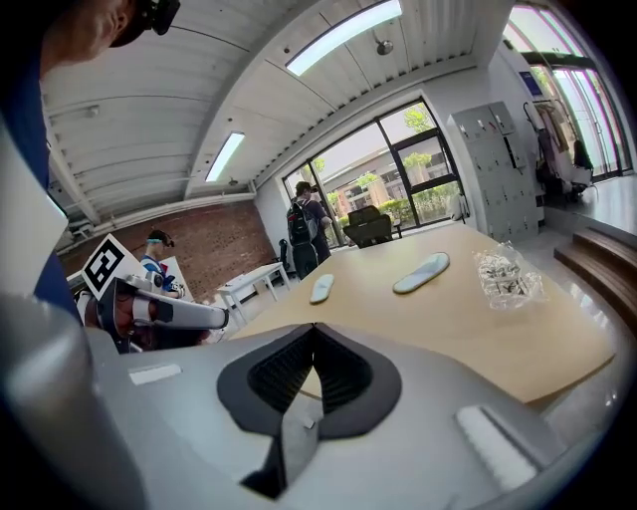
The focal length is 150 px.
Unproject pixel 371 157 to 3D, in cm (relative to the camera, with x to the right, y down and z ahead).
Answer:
(104.5, -173.6, 250.7)

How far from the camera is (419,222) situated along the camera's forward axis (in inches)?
92.66

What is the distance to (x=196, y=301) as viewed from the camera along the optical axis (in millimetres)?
2499

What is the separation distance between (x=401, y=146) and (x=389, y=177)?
1.963ft

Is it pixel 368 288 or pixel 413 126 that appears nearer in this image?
pixel 368 288

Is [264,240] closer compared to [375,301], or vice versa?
[375,301]

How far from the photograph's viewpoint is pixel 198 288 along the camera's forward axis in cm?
258.6

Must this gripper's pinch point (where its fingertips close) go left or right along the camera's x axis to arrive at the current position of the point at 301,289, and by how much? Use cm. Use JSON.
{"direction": "left", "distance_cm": 7.8}

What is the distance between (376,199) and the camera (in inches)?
108.12

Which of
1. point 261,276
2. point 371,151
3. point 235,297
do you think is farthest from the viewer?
point 371,151

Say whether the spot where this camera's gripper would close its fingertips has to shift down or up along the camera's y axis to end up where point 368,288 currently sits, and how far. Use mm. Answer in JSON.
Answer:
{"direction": "down", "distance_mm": 93}

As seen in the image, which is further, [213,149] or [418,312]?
[213,149]

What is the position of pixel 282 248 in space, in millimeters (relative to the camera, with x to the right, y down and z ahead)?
(-857, -5, 3607)

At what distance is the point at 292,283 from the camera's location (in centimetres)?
331.3

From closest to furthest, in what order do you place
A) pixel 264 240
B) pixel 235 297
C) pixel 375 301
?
pixel 375 301 < pixel 235 297 < pixel 264 240

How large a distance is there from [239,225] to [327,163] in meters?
2.632

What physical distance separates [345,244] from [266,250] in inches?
87.53

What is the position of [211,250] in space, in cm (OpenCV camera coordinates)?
(-236.4, 4.1, 294.4)

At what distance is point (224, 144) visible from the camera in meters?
1.518

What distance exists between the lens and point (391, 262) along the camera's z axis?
0.647 m

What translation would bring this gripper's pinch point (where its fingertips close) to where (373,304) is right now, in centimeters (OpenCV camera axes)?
(17.8, 11.5, 31.2)

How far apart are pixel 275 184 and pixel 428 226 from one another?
3.453 meters

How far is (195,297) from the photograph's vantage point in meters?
2.499

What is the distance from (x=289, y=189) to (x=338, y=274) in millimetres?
3414

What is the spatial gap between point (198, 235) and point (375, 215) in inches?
135.84

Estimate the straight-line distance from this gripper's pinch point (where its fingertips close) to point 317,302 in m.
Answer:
0.492

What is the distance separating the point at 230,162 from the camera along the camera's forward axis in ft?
8.031
